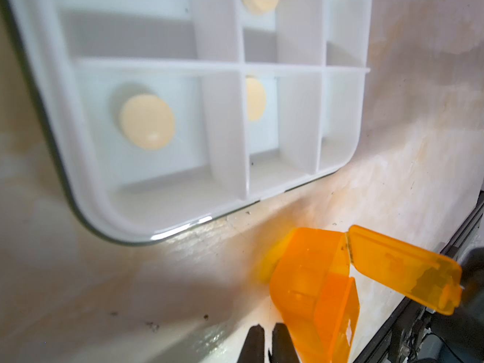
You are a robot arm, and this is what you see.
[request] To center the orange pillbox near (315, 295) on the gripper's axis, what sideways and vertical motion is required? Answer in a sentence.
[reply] Move the gripper 1.8 cm right and 2.0 cm up.
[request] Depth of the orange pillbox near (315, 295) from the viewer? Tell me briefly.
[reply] Depth: 9.0 cm.
